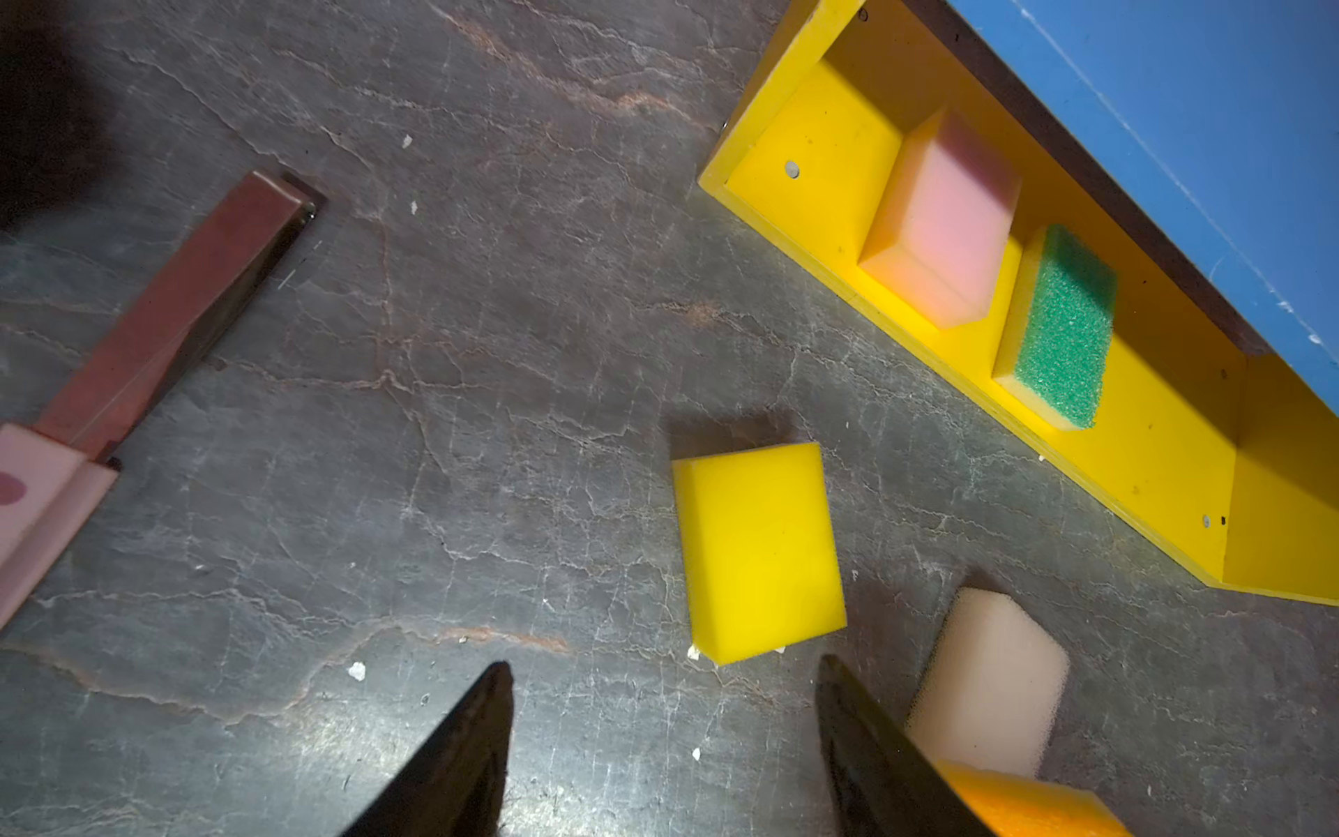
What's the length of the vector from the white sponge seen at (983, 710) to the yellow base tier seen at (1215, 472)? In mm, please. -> approx. 322 millimetres
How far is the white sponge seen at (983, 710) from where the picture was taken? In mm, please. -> approx. 255 millimetres
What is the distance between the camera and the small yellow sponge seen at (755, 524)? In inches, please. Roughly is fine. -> approx. 9 inches
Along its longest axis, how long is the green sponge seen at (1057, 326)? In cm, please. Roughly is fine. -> approx. 12 centimetres
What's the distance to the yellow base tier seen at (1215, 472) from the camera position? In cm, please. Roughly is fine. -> approx. 38 centimetres
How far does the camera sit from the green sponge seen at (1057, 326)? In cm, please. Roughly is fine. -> approx. 30 centimetres
